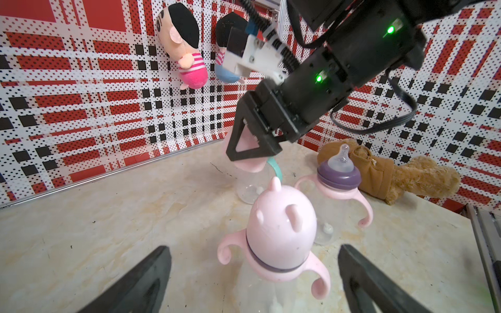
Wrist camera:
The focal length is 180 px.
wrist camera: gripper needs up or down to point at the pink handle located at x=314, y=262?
Move down in the image.
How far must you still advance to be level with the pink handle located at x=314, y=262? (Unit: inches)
Roughly 2.1 in ahead of the tips.
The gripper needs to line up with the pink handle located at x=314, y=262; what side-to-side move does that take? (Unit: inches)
Close to 2.5 in right.
